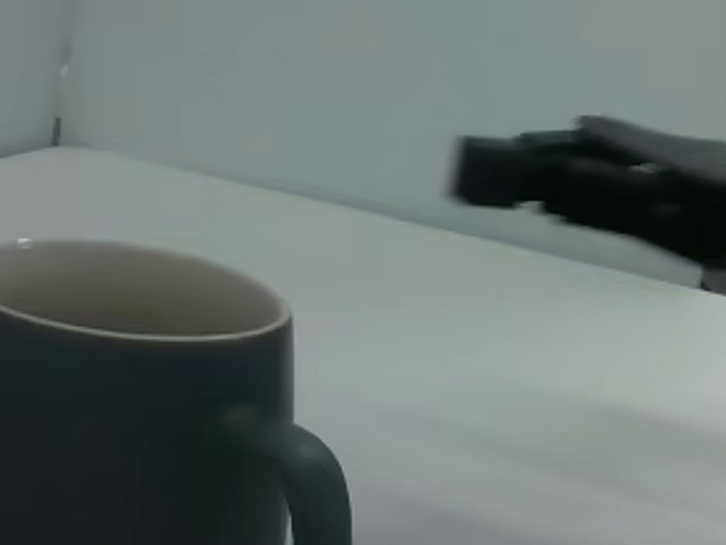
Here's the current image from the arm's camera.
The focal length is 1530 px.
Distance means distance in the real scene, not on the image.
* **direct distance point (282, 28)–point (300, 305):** 29.5 cm.
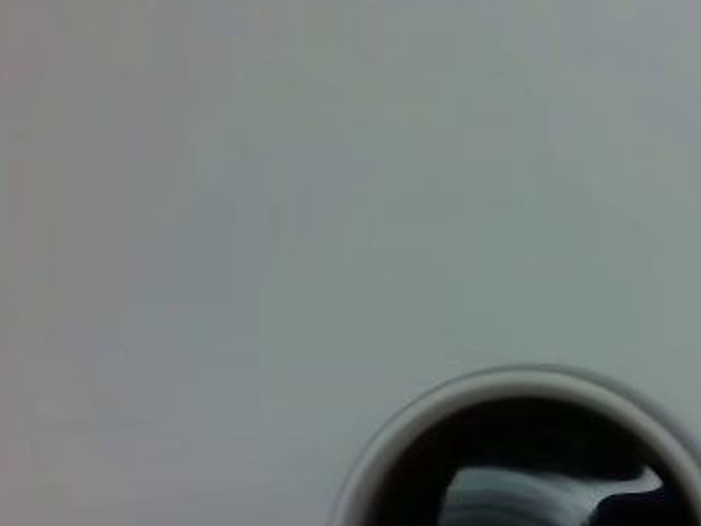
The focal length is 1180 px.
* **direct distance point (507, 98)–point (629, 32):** 3.9 cm.
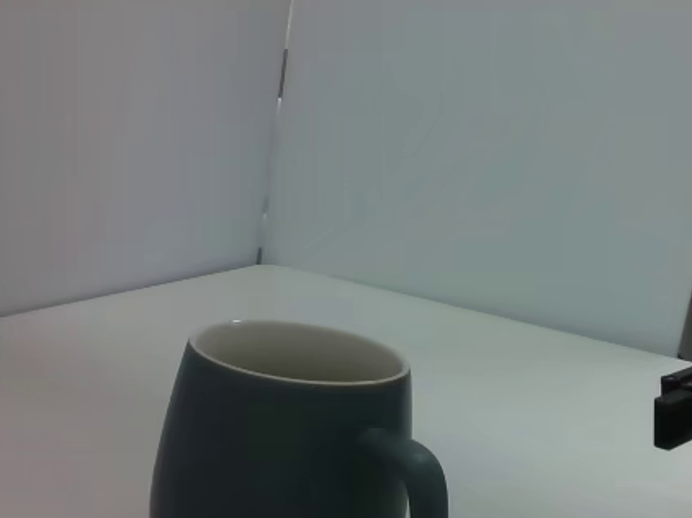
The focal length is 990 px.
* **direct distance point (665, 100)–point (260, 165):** 37.3 cm.
